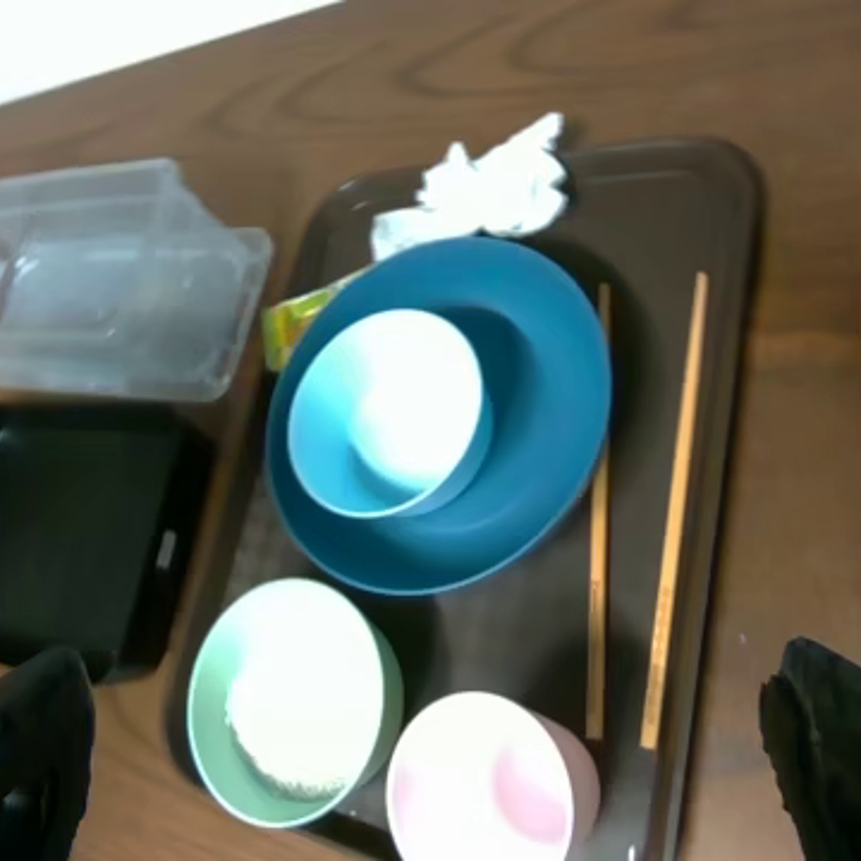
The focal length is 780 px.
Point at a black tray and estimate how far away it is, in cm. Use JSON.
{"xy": [658, 223], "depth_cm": 43.9}
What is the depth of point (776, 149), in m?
0.42
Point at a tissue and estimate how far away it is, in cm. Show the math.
Position in the image: (496, 194)
Endpoints: (374, 224), (561, 167)
Size in the image = sqrt((561 - 374)**2 + (224 - 167)**2) = 195 px
Physical size ~ 11.7 cm
Depth = focal length * physical size / size in the image = 780 * 11.7 / 195 = 46.8 cm
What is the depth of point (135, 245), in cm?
63.8
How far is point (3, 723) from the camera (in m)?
0.08
